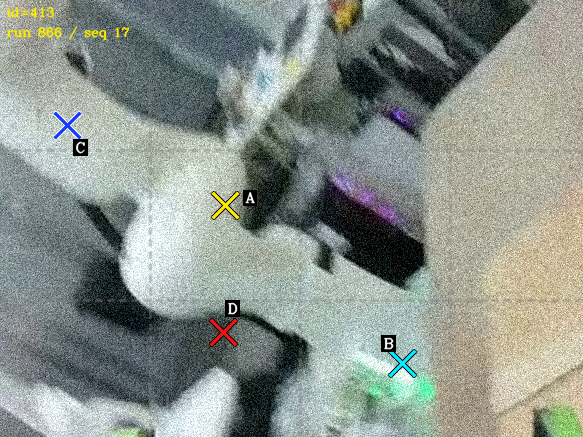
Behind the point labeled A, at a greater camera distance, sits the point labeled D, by 3.421 m.
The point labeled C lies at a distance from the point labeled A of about 0.193 m.
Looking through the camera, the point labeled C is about 0.716 m away.
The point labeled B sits 0.813 m from the camera.
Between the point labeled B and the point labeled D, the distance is 3.463 m.
